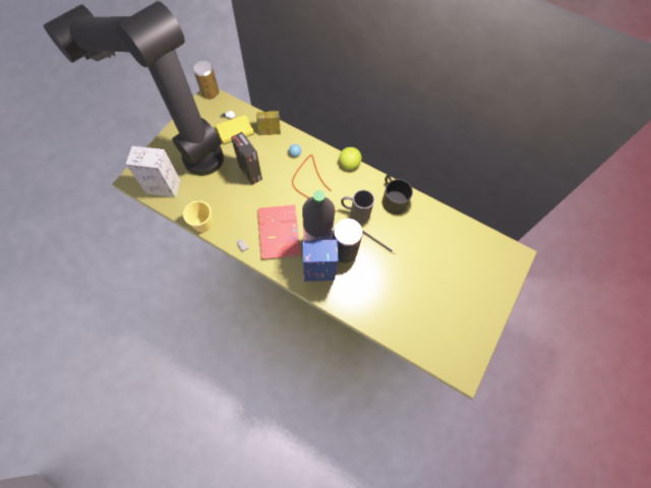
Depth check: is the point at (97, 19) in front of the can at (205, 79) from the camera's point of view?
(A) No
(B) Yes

(B)

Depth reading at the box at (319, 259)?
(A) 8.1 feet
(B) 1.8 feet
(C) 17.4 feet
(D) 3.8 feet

(D)

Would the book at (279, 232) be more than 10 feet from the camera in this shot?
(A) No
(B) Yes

(A)

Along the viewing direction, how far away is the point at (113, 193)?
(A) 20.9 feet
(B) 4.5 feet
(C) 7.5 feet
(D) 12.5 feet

(C)

